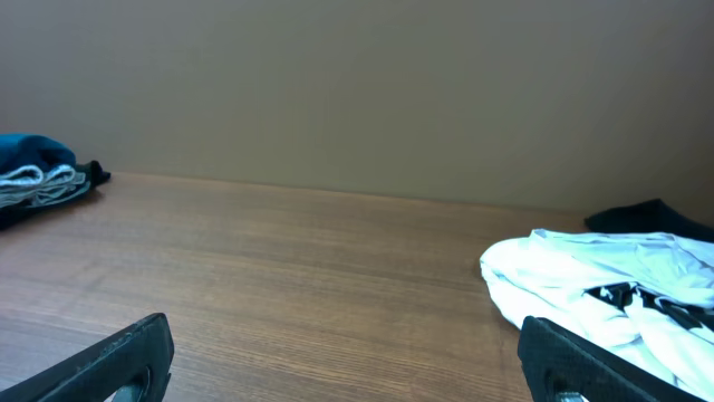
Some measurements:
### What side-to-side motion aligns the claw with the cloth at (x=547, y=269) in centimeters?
22.5 centimeters right

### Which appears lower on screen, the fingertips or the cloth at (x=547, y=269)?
The fingertips

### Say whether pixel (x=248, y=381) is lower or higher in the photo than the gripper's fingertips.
Lower

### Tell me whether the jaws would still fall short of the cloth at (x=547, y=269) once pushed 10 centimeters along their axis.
Yes

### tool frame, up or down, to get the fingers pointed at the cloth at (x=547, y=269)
Down

